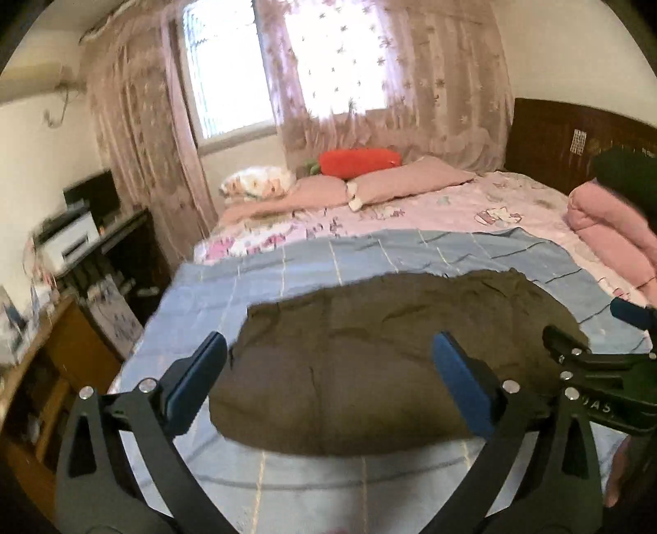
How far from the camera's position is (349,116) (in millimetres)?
1312

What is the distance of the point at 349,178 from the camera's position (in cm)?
136.2

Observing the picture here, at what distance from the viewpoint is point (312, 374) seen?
31.2 cm

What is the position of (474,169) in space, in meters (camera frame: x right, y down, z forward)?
(1.008, -0.639, 1.439)

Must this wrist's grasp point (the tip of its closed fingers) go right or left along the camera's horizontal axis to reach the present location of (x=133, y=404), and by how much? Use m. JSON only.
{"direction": "left", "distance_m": 0.061}

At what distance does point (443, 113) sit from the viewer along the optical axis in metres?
1.30

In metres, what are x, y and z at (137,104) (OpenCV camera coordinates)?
(-1.236, -1.030, 1.039)

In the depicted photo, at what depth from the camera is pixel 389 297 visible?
1.176 feet

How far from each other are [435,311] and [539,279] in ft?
1.43

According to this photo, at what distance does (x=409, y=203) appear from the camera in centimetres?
108.9

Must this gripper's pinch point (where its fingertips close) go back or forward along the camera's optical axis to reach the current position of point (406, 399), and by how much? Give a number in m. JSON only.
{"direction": "forward", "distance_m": 0.124}

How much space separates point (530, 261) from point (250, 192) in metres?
1.21

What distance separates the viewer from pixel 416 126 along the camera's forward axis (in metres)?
1.35

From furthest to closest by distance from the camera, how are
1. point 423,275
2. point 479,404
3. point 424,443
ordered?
point 423,275
point 424,443
point 479,404

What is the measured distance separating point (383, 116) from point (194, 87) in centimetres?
128.7

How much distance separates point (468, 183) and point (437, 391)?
4.226ft

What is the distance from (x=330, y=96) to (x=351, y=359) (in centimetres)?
143.1

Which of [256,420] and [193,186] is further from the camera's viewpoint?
[193,186]

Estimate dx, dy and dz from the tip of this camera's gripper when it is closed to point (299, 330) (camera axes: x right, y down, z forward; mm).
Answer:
(-42, 69, 246)

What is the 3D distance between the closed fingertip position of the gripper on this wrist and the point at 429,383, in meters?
0.21

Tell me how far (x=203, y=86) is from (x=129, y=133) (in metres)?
0.60

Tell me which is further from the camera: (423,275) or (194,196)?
(194,196)

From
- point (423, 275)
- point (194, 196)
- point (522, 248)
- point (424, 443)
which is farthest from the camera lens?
point (194, 196)

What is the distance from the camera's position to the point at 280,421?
263mm

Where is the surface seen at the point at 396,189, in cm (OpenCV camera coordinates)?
(33.4, -35.7, 115.4)

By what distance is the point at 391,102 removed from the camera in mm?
1267

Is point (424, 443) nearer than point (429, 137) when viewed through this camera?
Yes
